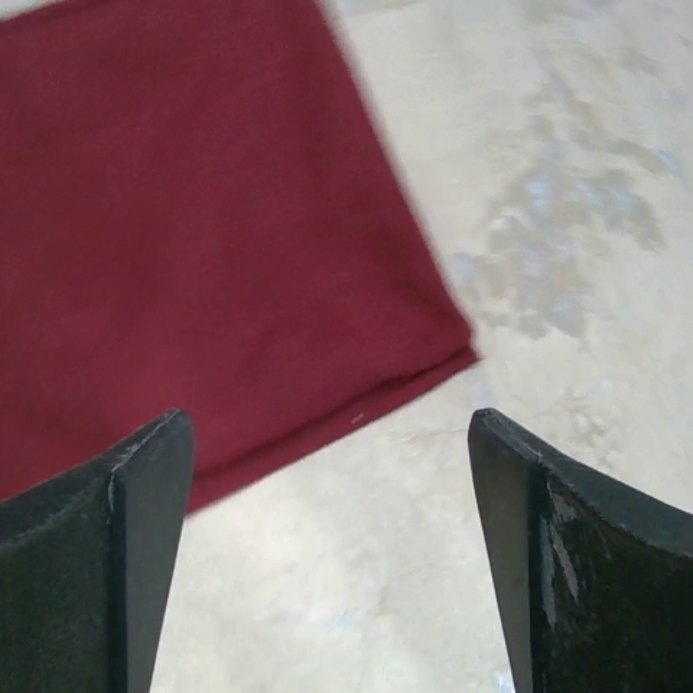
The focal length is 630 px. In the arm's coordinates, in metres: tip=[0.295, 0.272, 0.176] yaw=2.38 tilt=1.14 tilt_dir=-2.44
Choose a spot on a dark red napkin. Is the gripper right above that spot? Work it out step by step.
Dark red napkin: pixel (140, 246)
Where the gripper would land: (260, 462)
Gap right in the picture ~ -0.061 m
Gap up in the picture ~ 0.103 m
Picture right, in the arm's axes = (cos(yaw), sin(yaw)) = (cos(2.38), sin(2.38)) = (-0.724, 0.690)
Picture up, in the arm's axes = (-sin(yaw), cos(yaw)) = (-0.690, -0.724)
Move = gap right * picture right + gap up * picture up = -0.061 * (-0.724, 0.690) + 0.103 * (-0.690, -0.724) = (-0.027, -0.117) m
New position = tip + move = (0.295, 0.272) + (-0.027, -0.117) = (0.268, 0.155) m
Distance to move = sqrt((-0.027)**2 + (-0.117)**2) = 0.120 m
Lined up (within 0.02 m)? 0.120 >= 0.02, so no
